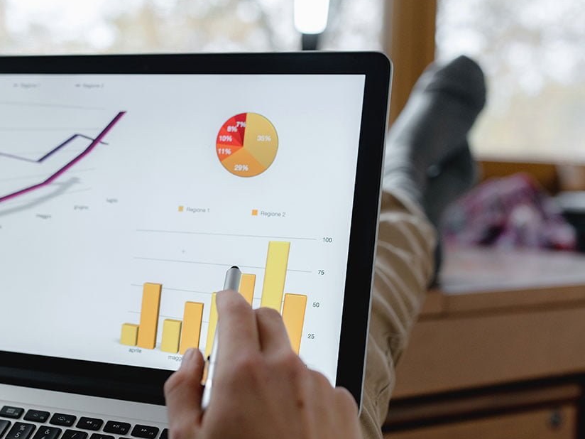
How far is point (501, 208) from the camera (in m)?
1.405
